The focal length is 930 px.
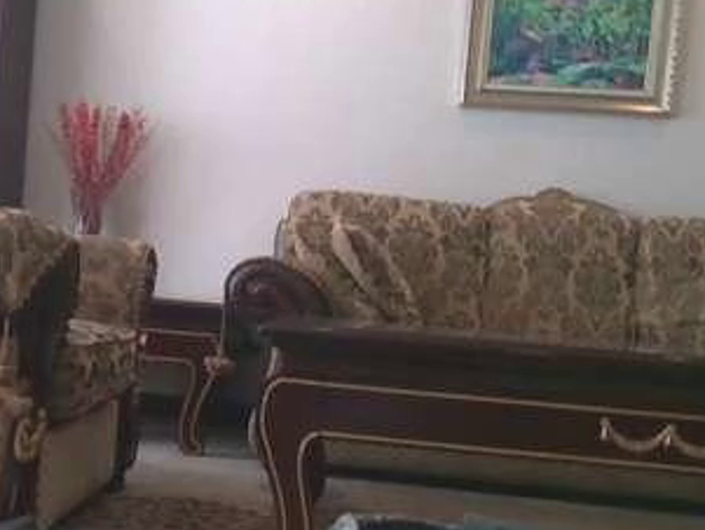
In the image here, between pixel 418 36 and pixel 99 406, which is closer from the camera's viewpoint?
pixel 99 406

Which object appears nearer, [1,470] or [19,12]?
[1,470]

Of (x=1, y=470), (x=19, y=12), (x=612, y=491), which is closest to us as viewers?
(x=1, y=470)

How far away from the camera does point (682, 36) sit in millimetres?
3669

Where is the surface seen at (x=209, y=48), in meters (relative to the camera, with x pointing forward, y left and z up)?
(3.656, 0.568, 0.854)

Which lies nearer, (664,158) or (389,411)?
(389,411)

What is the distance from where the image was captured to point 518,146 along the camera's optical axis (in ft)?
11.98

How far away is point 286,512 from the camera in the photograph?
1625 mm

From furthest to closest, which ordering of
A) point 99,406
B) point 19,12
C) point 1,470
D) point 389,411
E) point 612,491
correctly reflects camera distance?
point 19,12, point 612,491, point 99,406, point 389,411, point 1,470

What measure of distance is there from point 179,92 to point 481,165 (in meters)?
1.21

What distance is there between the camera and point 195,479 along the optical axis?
2.48 metres

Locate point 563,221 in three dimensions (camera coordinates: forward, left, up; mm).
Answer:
(3387, -720, 146)

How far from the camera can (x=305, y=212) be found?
3.34m

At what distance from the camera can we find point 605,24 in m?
3.66

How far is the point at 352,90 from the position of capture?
11.996ft

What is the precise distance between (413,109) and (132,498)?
79.70 inches

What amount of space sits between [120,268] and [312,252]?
82.1 cm

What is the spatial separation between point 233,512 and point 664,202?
2.20m

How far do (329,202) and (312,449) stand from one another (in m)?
1.81

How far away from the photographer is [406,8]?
3.67 m

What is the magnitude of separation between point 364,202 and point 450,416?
5.958 feet

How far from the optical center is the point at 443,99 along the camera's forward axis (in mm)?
3657

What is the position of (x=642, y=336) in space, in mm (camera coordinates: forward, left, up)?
(3138, -921, -236)
